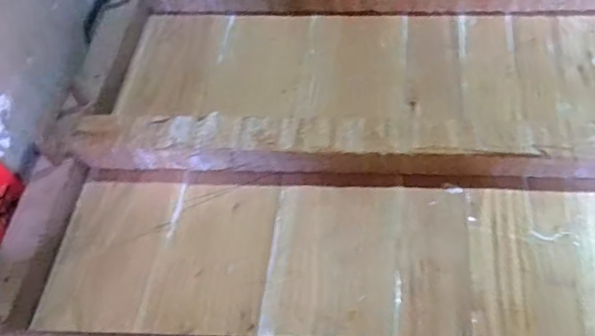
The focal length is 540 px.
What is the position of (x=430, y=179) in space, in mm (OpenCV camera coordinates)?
(187, 16, 729)

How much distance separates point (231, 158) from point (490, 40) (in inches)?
17.94

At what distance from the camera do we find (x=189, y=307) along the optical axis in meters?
0.682

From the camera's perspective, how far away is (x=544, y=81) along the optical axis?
0.786 metres

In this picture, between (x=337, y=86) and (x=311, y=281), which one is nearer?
(x=311, y=281)

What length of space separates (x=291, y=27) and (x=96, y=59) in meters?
0.311

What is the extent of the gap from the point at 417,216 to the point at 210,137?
11.69 inches

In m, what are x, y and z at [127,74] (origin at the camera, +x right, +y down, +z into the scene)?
(-0.269, -0.151, 0.905)

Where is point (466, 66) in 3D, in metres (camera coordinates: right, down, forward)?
(0.269, -0.161, 0.819)

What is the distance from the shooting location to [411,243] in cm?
68.1

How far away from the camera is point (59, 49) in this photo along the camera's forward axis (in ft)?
3.014

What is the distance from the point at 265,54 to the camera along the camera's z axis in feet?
2.905

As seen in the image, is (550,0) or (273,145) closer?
(273,145)

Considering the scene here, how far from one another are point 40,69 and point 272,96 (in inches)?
13.94

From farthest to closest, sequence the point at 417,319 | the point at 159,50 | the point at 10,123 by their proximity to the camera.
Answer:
1. the point at 159,50
2. the point at 10,123
3. the point at 417,319

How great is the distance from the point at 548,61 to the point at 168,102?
59.9 cm

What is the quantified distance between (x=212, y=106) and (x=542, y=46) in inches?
20.95

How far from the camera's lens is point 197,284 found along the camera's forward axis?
701 mm

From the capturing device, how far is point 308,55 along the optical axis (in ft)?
2.886

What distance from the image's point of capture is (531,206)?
2.233 feet

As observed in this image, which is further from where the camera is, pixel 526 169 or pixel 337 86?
pixel 337 86

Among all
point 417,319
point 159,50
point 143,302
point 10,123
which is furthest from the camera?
point 159,50

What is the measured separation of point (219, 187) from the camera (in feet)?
2.537
